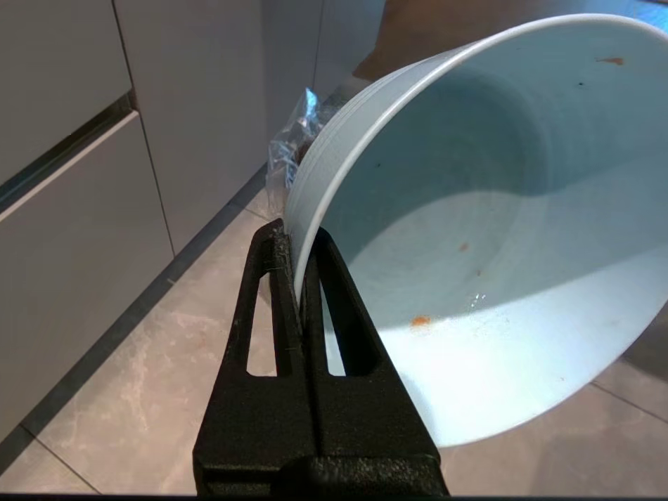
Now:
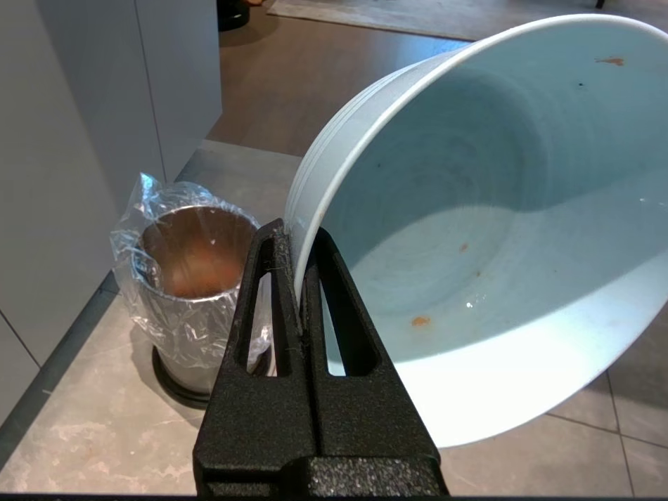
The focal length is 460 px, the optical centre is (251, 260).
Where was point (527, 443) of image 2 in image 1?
[640, 446]
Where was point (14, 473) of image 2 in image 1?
[136, 342]
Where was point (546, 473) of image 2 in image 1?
[656, 480]
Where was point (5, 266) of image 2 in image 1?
[172, 154]
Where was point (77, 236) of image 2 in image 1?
[230, 142]
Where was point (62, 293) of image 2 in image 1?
[206, 193]
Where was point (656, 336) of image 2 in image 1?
out of view
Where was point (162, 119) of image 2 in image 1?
[324, 41]
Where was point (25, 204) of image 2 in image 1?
[200, 99]
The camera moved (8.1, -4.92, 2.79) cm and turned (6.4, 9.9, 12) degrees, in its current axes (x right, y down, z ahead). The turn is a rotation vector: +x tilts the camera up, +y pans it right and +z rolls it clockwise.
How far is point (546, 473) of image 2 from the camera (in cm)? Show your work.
Same point in image 1: (656, 480)
Lens distortion: small
Corrected for the turn = (656, 480) rotated by (-6.4, -9.9, -12) degrees = (584, 436)
Disparity in x = 584 - 546 = 38 px
Pixels from centre = 584 - 251 = 333 px
Depth = (focal length × move right - pixels from centre × move ahead) / disparity = (460 × 8.1 - 333 × 2.79) / 38 = (3726 - 929.07) / 38 = 2796.93 / 38 = 73.6 cm
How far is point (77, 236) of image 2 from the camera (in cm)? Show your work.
Same point in image 1: (230, 142)
Lens distortion: small
Corrected for the turn = (230, 142) rotated by (-6.4, -9.9, -12) degrees = (132, 208)
Disparity in x = 132 - 77 = 55 px
Pixels from centre = 132 - 251 = -119 px
Depth = (focal length × move right - pixels from centre × move ahead) / disparity = (460 × 8.1 - (-119) × 2.79) / 55 = (3726 - (-332.01)) / 55 = 4058.01 / 55 = 73.8 cm
